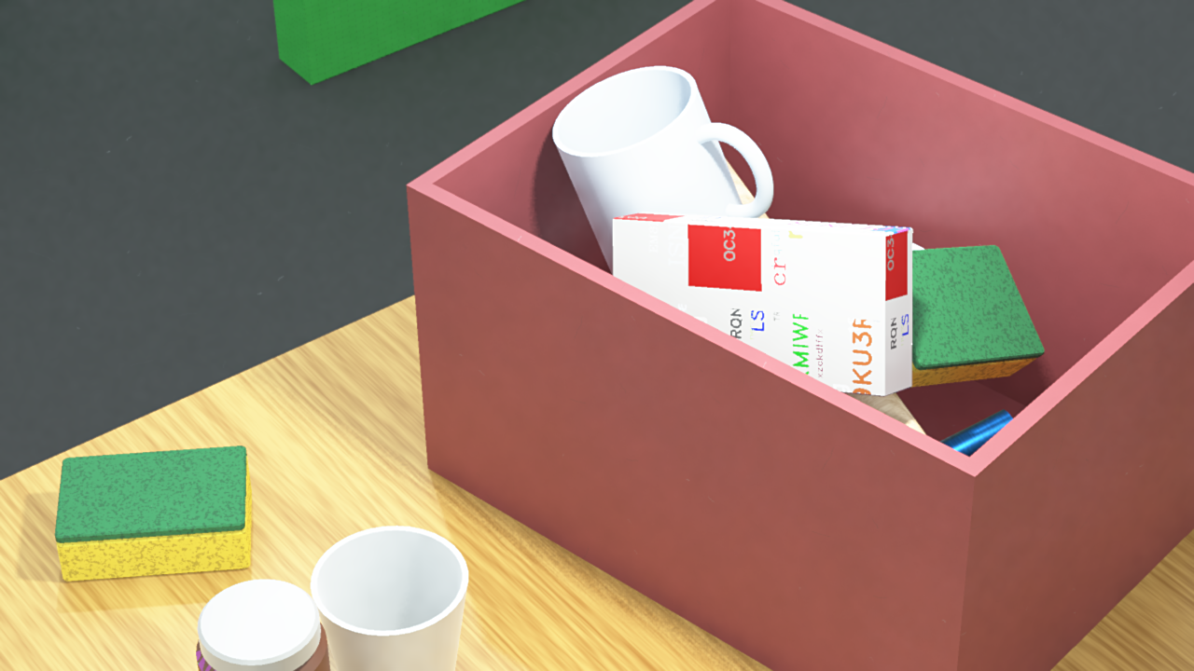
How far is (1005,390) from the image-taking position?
1.749 m

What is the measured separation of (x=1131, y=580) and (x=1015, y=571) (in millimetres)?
175

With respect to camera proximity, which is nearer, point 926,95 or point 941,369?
point 941,369

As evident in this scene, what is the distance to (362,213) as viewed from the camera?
130.22 inches

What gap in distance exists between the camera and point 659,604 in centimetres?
161.0

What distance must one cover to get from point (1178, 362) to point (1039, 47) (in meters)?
2.111

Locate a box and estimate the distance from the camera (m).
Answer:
(784, 289), 1.513 m

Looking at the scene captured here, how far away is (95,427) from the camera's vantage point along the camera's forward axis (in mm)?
3000

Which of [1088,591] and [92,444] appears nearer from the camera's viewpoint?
[1088,591]

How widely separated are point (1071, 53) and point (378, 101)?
91.4 cm

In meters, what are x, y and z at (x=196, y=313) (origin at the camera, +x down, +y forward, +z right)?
(-0.026, 3.158, -0.469)

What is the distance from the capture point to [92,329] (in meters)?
3.138

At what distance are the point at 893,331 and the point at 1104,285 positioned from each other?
0.699 ft

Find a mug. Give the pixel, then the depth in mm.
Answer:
(658,162), 1579 mm

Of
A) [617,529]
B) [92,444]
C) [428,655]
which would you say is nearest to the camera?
[428,655]

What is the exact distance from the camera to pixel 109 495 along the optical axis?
64.47 inches

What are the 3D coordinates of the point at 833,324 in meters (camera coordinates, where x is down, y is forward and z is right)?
(-0.006, 1.499, 0.131)

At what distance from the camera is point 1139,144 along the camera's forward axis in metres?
3.394

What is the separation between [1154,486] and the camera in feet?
5.152
